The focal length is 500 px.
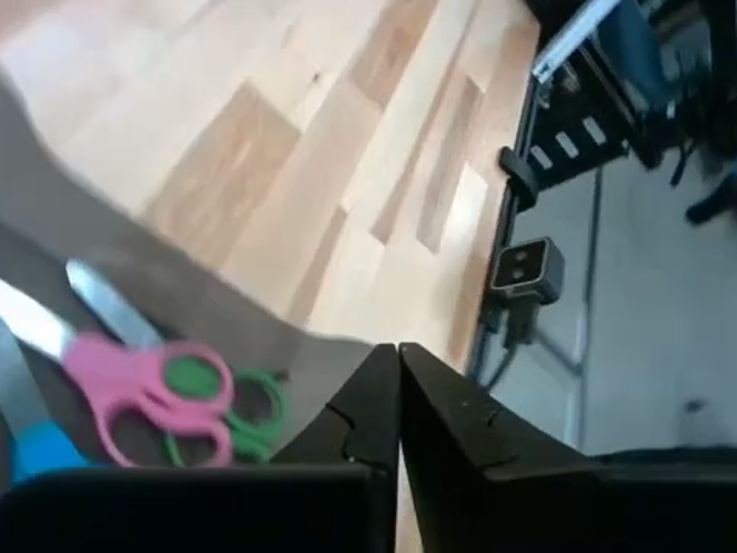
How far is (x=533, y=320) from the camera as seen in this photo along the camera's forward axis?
0.358 m

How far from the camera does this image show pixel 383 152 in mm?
367

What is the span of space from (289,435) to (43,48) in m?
0.219

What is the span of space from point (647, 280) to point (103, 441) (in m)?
3.217

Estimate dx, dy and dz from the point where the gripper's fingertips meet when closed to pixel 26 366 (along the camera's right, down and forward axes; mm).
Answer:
(-137, 14, 75)

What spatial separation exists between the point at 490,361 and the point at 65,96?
12.24 inches

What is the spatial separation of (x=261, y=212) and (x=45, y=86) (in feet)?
0.385

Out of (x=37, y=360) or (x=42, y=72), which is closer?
(x=37, y=360)

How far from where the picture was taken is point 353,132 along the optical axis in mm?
352

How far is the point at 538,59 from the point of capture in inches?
23.50

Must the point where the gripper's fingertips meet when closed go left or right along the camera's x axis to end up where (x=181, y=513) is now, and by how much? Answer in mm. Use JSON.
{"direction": "left", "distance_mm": 21}

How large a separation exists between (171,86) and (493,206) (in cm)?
28.4

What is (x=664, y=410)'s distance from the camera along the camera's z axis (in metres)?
2.580

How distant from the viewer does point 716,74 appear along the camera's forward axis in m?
0.674

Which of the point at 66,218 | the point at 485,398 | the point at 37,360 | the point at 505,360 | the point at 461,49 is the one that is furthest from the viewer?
the point at 461,49

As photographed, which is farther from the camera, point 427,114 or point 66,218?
point 427,114

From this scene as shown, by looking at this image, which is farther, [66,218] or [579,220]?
[579,220]

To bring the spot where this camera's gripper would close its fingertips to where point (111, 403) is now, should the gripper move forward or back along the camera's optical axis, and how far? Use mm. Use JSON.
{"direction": "forward", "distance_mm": 89}

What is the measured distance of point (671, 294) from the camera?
3.099 m

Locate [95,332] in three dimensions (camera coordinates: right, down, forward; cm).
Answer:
(-11.6, 2.4, 20.7)

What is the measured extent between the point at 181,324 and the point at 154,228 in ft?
0.161

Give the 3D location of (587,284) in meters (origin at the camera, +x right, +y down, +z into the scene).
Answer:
(1.056, 0.041, 2.416)

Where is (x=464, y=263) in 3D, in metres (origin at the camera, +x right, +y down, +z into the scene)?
(0.075, -0.010, 0.392)

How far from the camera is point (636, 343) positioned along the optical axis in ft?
8.506

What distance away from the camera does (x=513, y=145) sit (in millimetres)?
503

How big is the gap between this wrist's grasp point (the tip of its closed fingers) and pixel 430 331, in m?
0.240

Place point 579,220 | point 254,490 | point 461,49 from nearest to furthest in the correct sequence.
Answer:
point 254,490
point 461,49
point 579,220
